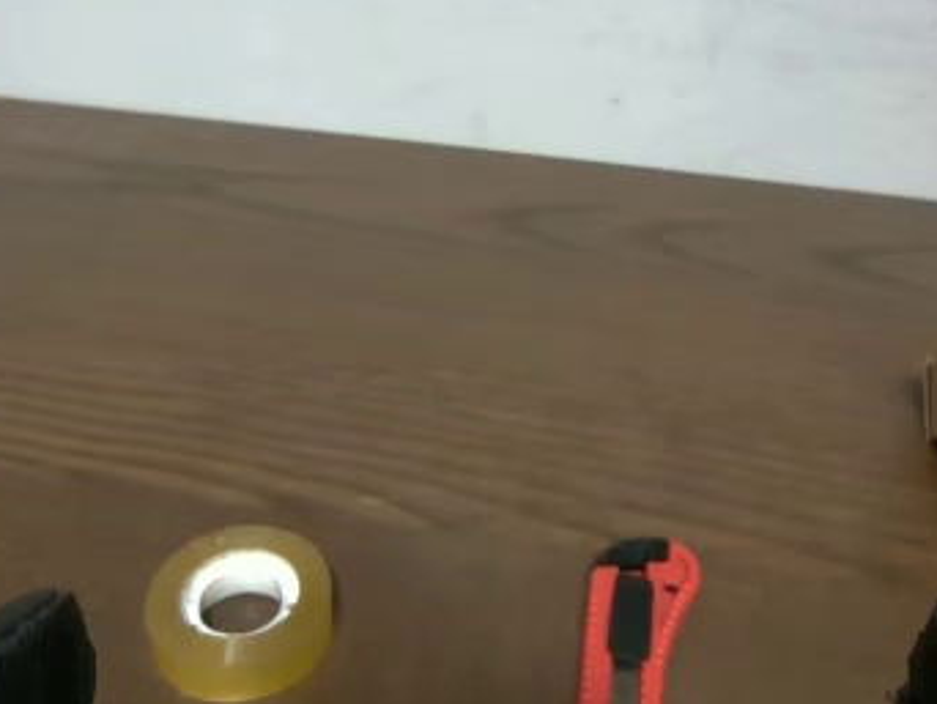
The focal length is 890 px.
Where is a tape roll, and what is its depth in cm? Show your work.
Location: (223, 667)
Endpoints: (146, 613), (330, 613)
Size in the image = 330 - 146 = 184 px
True size: about 5.5 cm
Depth = focal length * true size / size in the image = 890 * 5.5 / 184 = 26.6 cm
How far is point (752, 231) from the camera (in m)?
0.55
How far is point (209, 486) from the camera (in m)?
0.34
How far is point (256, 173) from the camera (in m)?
0.56
